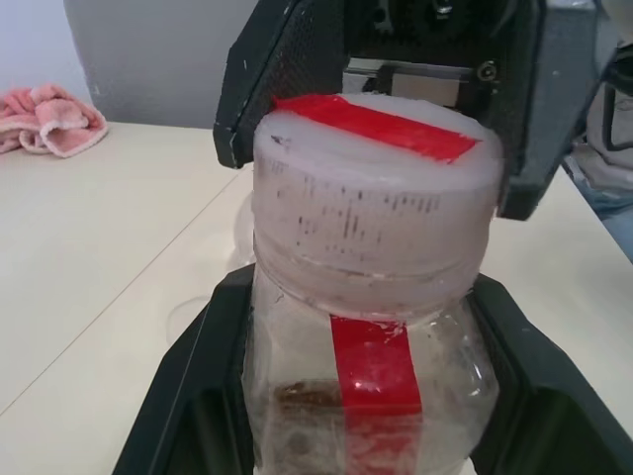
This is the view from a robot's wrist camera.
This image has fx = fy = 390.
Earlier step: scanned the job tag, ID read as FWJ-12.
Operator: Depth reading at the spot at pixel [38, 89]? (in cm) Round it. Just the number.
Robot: 54
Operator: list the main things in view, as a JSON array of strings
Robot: ["clear container with white lid", "red tape", "black gripper", "pink cloth", "white tabletop"]
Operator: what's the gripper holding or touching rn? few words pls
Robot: white-lidded container with red tape
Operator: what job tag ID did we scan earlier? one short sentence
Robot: The job tag ID scanned earlier was FWJ-12.
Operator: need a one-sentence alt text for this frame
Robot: A wrist-camera view of a clear, white-lidded container with red tape on it, above a white table with a pink cloth in the background.
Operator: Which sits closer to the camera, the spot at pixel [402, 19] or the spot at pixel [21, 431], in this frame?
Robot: spot at pixel [402, 19]
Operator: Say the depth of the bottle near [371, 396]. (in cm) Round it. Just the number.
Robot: 6
